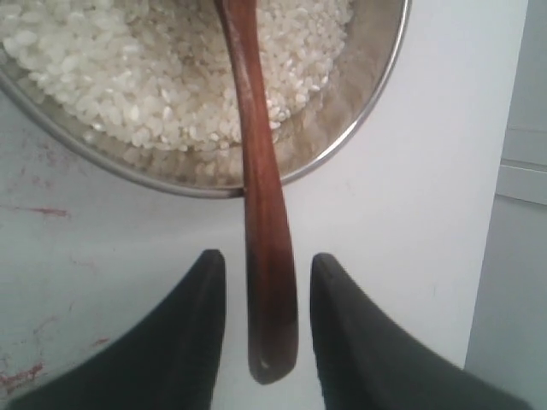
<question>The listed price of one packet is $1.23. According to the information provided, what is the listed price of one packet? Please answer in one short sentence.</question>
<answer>The listed price of one packet is $1.23.</answer>
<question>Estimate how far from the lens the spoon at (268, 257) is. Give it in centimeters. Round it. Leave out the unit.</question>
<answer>10</answer>
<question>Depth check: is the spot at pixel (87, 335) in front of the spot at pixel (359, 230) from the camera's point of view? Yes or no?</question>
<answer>yes</answer>
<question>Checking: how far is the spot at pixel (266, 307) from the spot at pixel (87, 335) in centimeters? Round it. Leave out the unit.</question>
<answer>10</answer>
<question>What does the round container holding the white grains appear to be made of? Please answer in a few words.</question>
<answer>Shiny metal</answer>
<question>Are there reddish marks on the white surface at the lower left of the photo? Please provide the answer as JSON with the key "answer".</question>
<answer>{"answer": "yes"}</answer>
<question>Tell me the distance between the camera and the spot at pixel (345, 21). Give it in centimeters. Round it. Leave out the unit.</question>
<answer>17</answer>
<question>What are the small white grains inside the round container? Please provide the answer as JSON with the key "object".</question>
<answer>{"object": "rice"}</answer>
